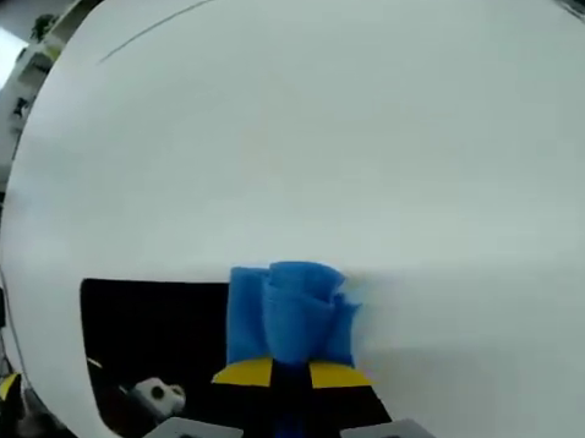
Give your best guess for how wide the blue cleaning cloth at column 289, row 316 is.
59 mm
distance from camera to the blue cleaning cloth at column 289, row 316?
100 mm
